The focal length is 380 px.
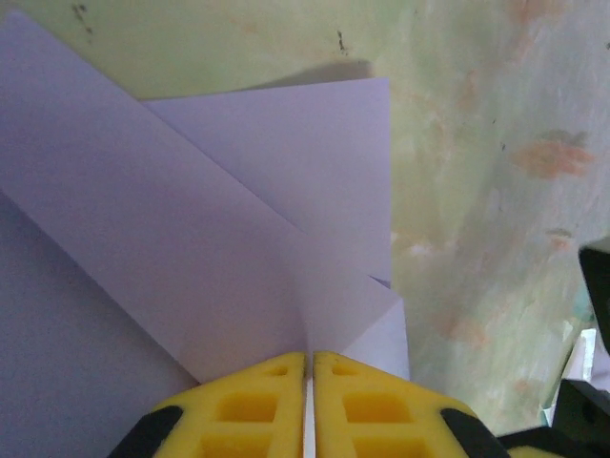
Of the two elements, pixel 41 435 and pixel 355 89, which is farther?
pixel 355 89

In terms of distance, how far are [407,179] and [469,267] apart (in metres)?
0.07

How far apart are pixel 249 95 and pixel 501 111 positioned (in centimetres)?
12.4

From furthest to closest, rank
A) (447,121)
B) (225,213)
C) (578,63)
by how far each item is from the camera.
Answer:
(578,63) → (447,121) → (225,213)

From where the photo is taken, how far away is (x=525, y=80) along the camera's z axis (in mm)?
163

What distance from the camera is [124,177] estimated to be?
0.06m

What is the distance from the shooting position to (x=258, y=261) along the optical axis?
0.08 m

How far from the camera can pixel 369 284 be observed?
10.9cm

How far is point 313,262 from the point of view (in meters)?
0.09

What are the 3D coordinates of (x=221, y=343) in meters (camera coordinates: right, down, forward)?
(-0.017, 0.023, 0.077)

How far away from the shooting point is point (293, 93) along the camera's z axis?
7.8 cm

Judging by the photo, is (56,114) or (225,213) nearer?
(56,114)

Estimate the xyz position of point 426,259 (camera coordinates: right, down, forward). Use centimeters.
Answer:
(4.3, 1.1, 13.1)

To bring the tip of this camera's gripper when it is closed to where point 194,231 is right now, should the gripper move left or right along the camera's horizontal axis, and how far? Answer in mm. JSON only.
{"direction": "left", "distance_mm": 21}

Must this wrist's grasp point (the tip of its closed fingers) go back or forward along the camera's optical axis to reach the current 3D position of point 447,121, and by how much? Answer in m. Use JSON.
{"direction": "forward", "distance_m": 0.028}

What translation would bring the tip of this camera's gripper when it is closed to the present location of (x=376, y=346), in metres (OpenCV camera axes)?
(0.021, 0.007, 0.023)

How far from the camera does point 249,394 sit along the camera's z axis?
71 millimetres

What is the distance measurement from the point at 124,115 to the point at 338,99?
0.05 m

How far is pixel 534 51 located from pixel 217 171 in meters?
0.17

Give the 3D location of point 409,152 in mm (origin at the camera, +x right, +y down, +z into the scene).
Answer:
(31, -23, 112)

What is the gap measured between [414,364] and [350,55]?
0.11 m

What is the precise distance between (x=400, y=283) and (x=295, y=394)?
64 mm

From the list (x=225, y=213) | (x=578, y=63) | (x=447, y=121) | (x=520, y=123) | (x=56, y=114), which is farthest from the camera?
(x=578, y=63)

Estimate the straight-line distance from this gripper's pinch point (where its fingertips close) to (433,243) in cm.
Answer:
6.3

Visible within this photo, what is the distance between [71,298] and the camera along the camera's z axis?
5.7 cm

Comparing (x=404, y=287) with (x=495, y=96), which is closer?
(x=404, y=287)

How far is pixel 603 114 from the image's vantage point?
0.28 metres
